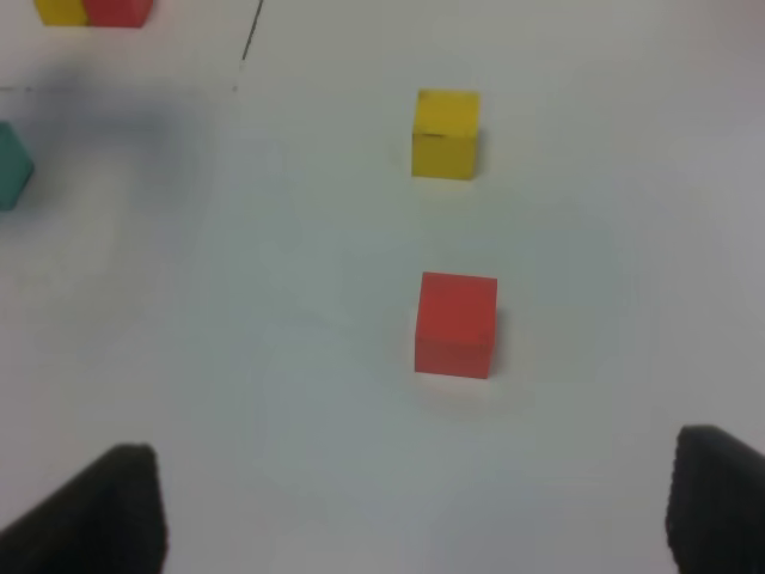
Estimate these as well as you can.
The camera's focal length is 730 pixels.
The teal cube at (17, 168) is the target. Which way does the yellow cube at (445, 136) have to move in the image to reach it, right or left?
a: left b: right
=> a: left
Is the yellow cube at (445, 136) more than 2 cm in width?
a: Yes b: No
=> a: Yes
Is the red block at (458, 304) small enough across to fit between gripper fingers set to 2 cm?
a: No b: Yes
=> a: No
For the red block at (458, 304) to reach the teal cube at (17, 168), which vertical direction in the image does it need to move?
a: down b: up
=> b: up
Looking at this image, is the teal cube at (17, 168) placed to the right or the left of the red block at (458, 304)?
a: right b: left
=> b: left
